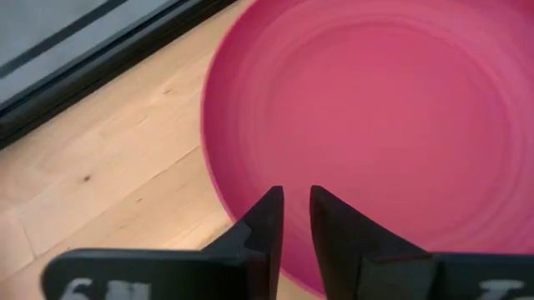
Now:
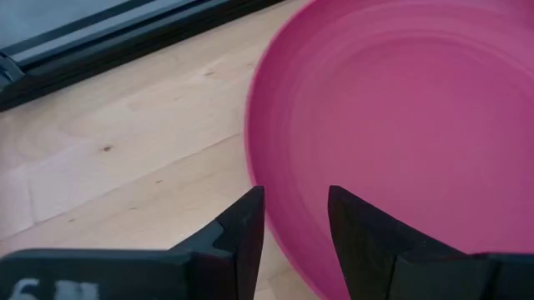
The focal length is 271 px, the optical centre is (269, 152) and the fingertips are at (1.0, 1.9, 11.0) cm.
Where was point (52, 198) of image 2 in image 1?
[46, 232]
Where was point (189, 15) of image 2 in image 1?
[150, 32]
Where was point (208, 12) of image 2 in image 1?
[166, 26]
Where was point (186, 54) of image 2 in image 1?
[143, 76]
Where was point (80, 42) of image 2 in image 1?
[41, 83]
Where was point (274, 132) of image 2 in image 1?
[234, 138]
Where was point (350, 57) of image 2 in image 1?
[296, 53]
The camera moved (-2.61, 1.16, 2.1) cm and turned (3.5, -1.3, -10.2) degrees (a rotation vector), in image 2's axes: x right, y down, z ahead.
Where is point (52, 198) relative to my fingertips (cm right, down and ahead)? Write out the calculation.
Same point in image 1: (46, 232)
Lens distortion: small, but the shift is too small to rely on once the turn is undone
Estimated depth ≈ 18.7 cm
Right of the camera ≈ -15.2 cm
Down from the camera ≈ 3.3 cm
Offset = (right, down, depth) − fingertips = (-15.2, 3.3, 18.7) − (1.0, 1.9, 11.0) = (-16.2, 1.4, 7.7) cm
Is that point where the fingertips would close? no
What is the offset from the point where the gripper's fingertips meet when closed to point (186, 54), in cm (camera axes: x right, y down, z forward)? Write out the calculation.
Same point in image 1: (143, 76)
Lens distortion: small
Corrected for the turn = (143, 76) rotated by (-3.5, 1.3, 10.2) degrees = (166, 74)
Disparity in x = 166 − 186 = -20 px
Pixels from centre = 166 − 269 = -103 px
Depth = (focal length × move right − pixels from centre × move ahead) ÷ disparity = (271 × (-2.61) − (-103) × 2.1) ÷ (-20) = (-707.31 − (-216.3)) ÷ (-20) = -491.01 ÷ (-20) = 24.6 cm
Right of the camera = (x − centre x) × depth ÷ focal length = (186 − 269) × 24.6 ÷ 271 = -7.5 cm
Down from the camera = (y − centre y) × depth ÷ focal length = (54 − 152) × 24.6 ÷ 271 = -8.9 cm
Offset = (right, down, depth) − fingertips = (-7.5, -8.9, 24.6) − (1.0, 1.9, 11.0) = (-8.5, -10.8, 13.6) cm
Is that point where the fingertips would close? no
